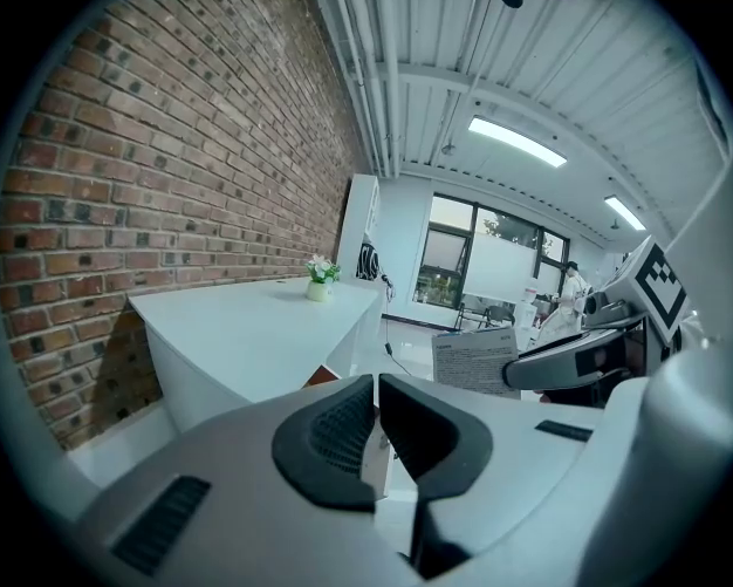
Input: depth check: point 244,366 vs point 299,217, which is farther
A: point 244,366
B: point 299,217
Output: B: point 299,217
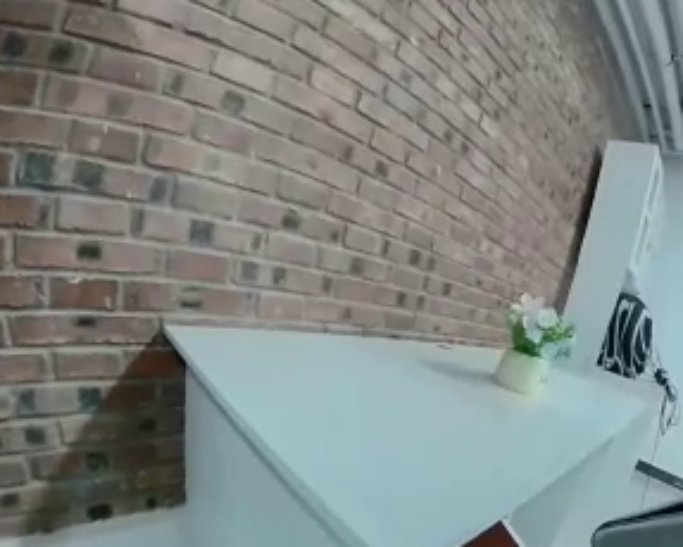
Input: depth check: point 667,341 vs point 327,422, which is farther
A: point 327,422
B: point 667,341
Output: B: point 667,341
